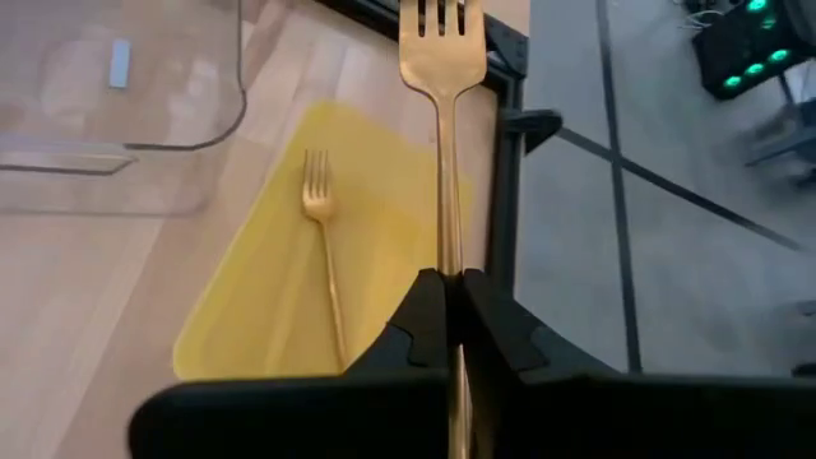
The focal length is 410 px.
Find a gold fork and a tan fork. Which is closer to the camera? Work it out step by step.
Gold fork: pixel (319, 198), depth ≈ 30.1 cm
Tan fork: pixel (443, 56), depth ≈ 12.3 cm
Compare the depths: 12.3 < 30.1
Closer to the camera: tan fork
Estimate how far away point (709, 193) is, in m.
2.19
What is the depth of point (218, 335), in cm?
25.4
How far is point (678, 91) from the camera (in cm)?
244.9
